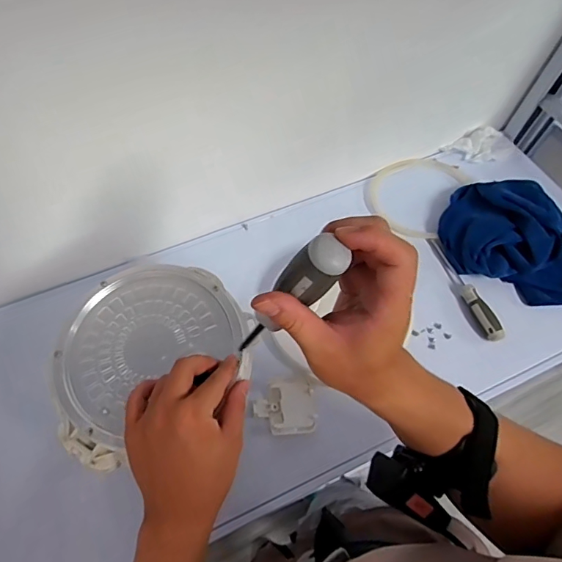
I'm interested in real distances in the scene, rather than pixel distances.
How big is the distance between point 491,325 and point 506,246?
137 millimetres

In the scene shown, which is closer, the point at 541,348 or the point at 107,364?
the point at 107,364

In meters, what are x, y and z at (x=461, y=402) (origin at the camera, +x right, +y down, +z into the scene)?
(0.140, 0.093, 0.372)

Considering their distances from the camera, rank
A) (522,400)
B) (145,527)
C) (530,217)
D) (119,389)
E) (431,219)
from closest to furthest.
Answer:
(145,527) → (119,389) → (530,217) → (431,219) → (522,400)

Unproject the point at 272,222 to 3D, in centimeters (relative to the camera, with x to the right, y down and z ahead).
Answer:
(-1.7, -10.7, 77.9)

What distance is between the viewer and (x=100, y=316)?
465 millimetres

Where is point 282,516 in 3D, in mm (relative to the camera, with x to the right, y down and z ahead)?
(-2, 736, 1501)

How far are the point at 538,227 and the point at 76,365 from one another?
2.240 ft

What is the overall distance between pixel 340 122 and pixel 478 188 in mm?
298

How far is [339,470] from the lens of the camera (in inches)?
26.95

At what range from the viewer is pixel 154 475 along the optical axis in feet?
1.212

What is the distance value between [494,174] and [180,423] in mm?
792

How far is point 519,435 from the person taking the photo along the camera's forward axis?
404 millimetres

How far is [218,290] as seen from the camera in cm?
48.3

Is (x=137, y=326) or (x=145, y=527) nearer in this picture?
(x=145, y=527)

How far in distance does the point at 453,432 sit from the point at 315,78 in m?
0.535

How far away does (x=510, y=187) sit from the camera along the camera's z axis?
0.766m

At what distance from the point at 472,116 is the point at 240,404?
2.417ft

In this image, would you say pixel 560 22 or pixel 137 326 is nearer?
pixel 137 326

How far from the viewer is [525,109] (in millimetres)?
879

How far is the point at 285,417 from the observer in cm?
62.4

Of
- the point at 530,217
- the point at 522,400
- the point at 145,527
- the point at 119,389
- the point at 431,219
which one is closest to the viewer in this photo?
the point at 145,527

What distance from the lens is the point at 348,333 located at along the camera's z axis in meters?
0.295
